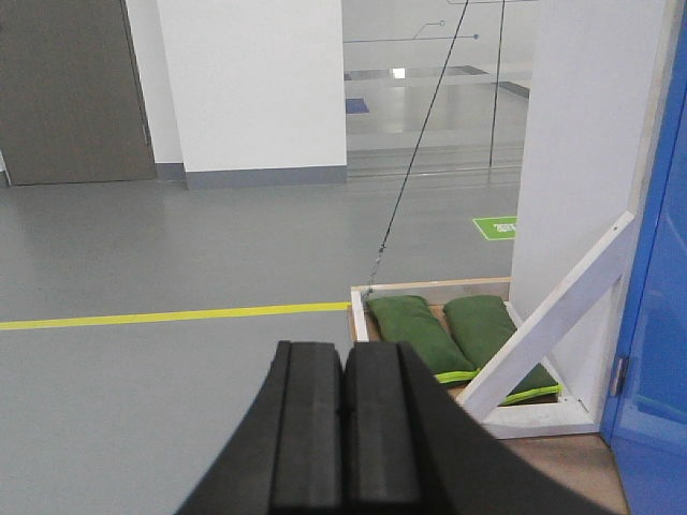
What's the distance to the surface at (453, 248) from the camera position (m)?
2.31 m
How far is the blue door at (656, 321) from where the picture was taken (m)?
1.01 m
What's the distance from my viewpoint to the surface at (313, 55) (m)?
2.90 m
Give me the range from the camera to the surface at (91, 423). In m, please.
1.40 m
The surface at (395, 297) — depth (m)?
1.77 m
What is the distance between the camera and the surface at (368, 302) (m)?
1.77 m
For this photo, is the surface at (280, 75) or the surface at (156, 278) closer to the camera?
The surface at (156, 278)
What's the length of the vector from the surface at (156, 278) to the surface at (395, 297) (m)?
1.02 m
